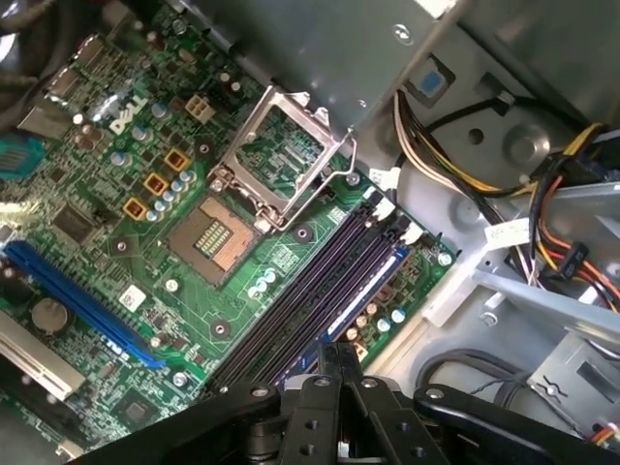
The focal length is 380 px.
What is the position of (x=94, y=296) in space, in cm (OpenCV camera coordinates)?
(-12.8, 3.6, 22.5)

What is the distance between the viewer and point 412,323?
24.0cm

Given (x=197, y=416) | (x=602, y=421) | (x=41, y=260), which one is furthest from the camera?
(x=41, y=260)

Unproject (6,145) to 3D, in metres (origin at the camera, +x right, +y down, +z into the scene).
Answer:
(-0.154, -0.046, 0.191)

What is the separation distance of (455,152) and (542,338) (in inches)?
5.15

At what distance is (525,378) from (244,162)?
205mm

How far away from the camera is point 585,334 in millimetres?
172

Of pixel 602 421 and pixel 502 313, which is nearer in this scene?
pixel 602 421

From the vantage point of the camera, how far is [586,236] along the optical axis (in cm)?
19.7

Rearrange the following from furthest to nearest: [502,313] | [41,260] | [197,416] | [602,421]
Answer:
[502,313] > [41,260] > [602,421] > [197,416]

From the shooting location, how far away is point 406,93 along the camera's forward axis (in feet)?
0.760

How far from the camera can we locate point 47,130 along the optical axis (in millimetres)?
204

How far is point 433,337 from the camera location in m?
0.247

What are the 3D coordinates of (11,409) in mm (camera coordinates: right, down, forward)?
(-180, 103, 228)

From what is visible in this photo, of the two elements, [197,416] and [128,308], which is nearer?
[197,416]

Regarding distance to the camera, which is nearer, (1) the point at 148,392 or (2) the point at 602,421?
(2) the point at 602,421

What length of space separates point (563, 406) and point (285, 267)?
16.1cm

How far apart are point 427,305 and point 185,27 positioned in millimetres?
219

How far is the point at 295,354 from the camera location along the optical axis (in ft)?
0.734

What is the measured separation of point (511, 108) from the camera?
0.762 feet

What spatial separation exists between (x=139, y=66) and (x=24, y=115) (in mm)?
65

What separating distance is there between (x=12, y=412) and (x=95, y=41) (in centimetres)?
22.4

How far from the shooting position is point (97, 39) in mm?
215
